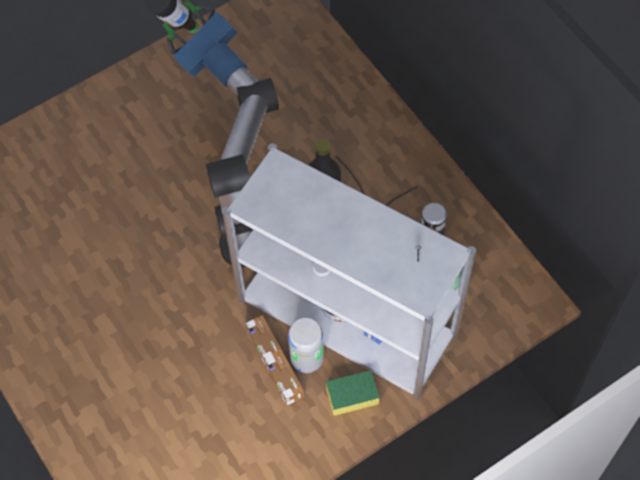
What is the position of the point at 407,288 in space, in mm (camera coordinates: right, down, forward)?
(162, 90, 2336)

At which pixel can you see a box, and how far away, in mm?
(275, 360), 2678 mm

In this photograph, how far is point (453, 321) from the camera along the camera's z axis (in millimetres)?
2664

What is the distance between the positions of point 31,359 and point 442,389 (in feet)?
2.92

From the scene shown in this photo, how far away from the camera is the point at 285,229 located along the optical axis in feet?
7.86

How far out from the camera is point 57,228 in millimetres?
2873

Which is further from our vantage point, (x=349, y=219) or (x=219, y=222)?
(x=219, y=222)

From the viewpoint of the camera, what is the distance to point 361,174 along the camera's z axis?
2924 millimetres

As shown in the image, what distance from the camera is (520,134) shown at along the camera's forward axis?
2.85 m

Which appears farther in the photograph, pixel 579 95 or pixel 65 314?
pixel 65 314

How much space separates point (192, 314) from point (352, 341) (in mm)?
358

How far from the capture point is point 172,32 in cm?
279.6

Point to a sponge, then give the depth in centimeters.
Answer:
(352, 392), 264.4 centimeters

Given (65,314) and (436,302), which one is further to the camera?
(65,314)

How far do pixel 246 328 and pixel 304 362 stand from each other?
6.78 inches

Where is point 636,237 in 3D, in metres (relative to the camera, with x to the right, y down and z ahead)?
(0.659, -0.005, 2.623)

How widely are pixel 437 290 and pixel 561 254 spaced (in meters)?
0.76

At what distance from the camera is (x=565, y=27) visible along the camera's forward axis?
7.944 feet

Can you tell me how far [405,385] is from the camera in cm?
267.3
